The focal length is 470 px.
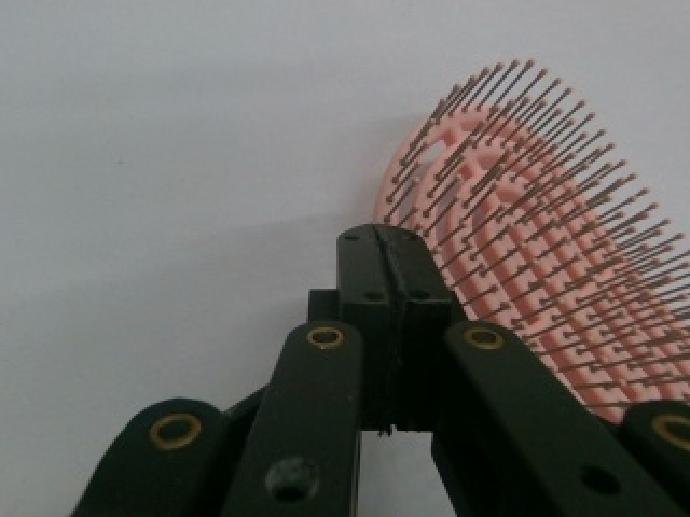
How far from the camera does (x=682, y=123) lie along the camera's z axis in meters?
0.178

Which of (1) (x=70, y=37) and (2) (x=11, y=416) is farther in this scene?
(1) (x=70, y=37)

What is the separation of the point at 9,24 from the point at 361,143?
0.113 meters

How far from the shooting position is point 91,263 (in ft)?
0.381

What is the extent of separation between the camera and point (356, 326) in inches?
2.98

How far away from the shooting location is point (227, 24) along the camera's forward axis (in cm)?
15.3

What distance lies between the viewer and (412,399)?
3.12 inches

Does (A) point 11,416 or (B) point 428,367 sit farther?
(A) point 11,416

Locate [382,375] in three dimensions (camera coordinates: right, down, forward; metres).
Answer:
(0.006, 0.019, 0.078)

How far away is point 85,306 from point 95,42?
85 millimetres

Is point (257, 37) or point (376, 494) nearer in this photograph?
point (376, 494)

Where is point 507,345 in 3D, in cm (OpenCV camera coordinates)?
(2.4, 1.3, 7.0)

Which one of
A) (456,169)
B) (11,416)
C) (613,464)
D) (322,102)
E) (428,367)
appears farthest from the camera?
(322,102)

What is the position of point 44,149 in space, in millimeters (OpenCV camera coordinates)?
(-83, -30, 125)

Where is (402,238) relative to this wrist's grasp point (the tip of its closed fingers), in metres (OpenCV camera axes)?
(0.006, -0.006, -0.017)

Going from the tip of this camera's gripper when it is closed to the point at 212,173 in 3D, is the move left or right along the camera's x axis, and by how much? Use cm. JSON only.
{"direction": "left", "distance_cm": 4.4}

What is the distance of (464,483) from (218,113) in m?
0.119

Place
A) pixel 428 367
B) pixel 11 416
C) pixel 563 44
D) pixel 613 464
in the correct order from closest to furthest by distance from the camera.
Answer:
1. pixel 613 464
2. pixel 428 367
3. pixel 11 416
4. pixel 563 44

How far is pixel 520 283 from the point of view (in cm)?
11.2

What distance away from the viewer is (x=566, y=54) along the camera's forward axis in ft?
0.590

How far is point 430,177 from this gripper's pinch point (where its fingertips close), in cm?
3.1

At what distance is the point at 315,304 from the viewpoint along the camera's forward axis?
88 mm

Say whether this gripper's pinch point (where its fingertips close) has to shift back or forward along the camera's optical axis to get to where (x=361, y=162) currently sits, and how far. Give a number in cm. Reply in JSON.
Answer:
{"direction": "forward", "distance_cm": 3.2}

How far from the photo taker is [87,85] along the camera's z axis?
135 millimetres

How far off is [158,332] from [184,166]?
4.8cm

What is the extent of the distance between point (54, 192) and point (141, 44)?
56 mm

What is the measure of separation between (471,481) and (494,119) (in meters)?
0.101
